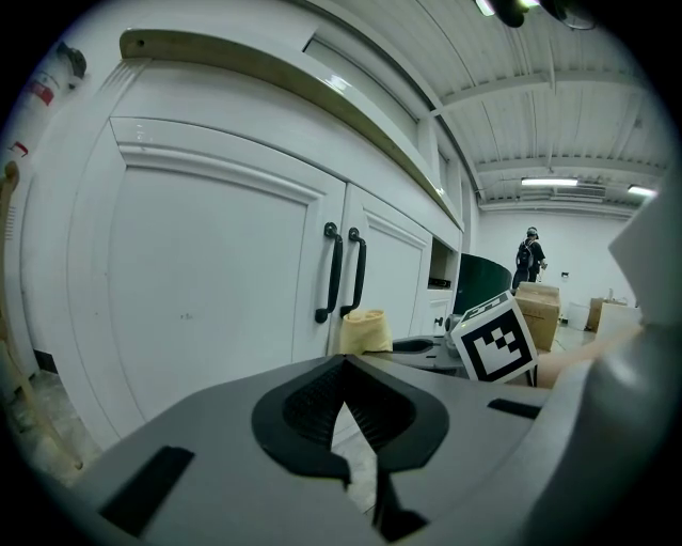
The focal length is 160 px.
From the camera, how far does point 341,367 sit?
97 millimetres

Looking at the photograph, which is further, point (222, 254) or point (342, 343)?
point (342, 343)

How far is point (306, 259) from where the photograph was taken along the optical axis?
0.18 metres

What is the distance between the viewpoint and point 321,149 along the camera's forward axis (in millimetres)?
172

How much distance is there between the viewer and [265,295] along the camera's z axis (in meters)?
0.16

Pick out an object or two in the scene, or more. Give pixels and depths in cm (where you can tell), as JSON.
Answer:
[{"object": "person", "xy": [528, 252]}, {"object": "cloth", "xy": [363, 332], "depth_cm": 19.7}]

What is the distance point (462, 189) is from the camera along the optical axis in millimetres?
2730

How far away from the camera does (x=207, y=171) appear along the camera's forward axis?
107 mm

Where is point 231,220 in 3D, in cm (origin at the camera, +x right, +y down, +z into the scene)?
(-10.2, -4.9, 12.9)

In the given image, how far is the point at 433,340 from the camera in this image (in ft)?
0.62

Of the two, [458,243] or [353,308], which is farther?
[458,243]

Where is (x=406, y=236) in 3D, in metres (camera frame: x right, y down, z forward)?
(0.130, -0.073, 0.304)

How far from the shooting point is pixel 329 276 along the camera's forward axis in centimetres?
19.9

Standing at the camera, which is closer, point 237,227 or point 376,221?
point 237,227

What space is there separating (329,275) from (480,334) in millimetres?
169

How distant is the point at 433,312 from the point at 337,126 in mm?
516

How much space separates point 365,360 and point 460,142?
3.53m

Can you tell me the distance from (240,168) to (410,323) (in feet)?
1.36
